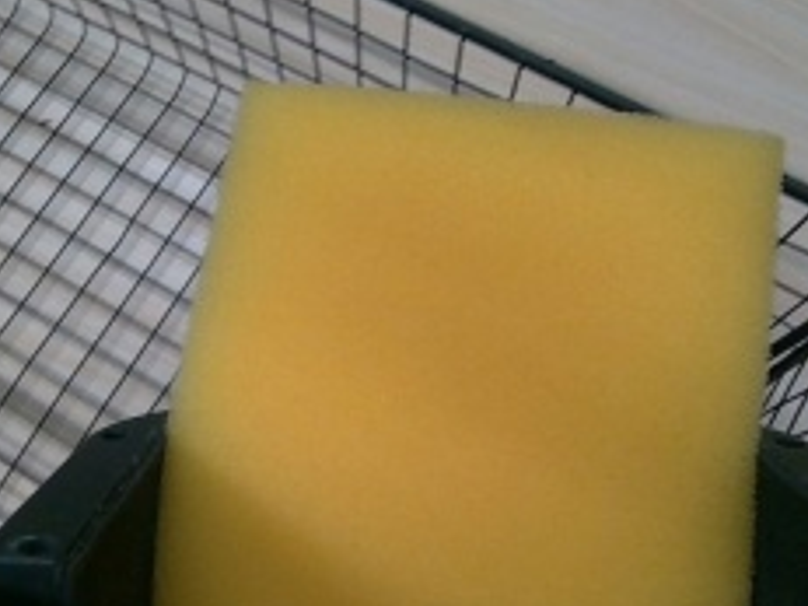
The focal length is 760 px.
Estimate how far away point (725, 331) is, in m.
0.09
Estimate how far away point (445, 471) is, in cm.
8.5
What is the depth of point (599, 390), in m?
0.09
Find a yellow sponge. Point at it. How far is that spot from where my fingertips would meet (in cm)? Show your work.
Where the fingertips would meet: pixel (422, 446), depth: about 11.2 cm
Yellow sponge: pixel (463, 492), depth: about 8.5 cm
Ahead = object depth - fingertip depth = 8.5 - 11.2 = -2.7 cm
Right of the fingertips: about 0.2 cm
Down from the fingertips: about 0.3 cm
Total distance = sqrt(ahead^2 + right^2 + down^2) = sqrt((-2.7)^2 + 0.2^2 + 0.3^2) = 2.7 cm
